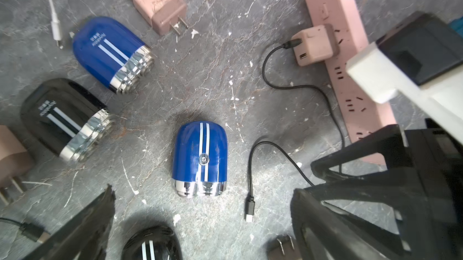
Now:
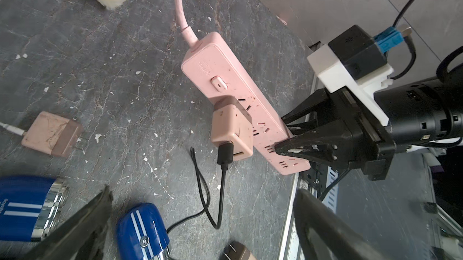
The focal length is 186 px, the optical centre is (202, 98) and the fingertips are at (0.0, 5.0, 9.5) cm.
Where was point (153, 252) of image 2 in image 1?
[208, 177]
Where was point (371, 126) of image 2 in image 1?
out of view
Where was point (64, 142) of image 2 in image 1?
[166, 12]
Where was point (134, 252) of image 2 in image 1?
[190, 162]
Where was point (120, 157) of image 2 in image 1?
[207, 66]
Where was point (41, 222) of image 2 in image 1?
[121, 75]
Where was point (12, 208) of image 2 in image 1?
[105, 45]
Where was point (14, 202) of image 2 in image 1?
[109, 41]
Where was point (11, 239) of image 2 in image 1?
[97, 77]
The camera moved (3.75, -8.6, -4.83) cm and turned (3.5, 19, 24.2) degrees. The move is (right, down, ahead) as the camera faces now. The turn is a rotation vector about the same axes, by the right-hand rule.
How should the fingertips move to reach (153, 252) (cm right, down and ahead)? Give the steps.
In image 1: (208, 177)
Lens distortion: small, but non-square pixels can throw off triangulation
Depth by eye ≈ 21.9 cm
Right of the camera ≈ -5.8 cm
Down from the camera ≈ 17.1 cm
From the fingertips = (right, down, depth) - fingertips = (-5.8, 17.1, 21.9) - (0.0, 5.0, 9.5) = (-5.8, 12.1, 12.4) cm
Would the fingertips close on that exact spot? no
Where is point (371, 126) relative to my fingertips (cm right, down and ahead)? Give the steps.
In image 1: out of view, so can't triangulate
Depth by eye ≈ 17.9 cm
Right of the camera ≈ 16.4 cm
Down from the camera ≈ 2.6 cm
From the fingertips = (right, down, depth) - fingertips = (16.4, 2.6, 17.9) - (0.0, 5.0, 9.5) = (16.4, -2.4, 8.4) cm
Would the fingertips close on that exact spot? no
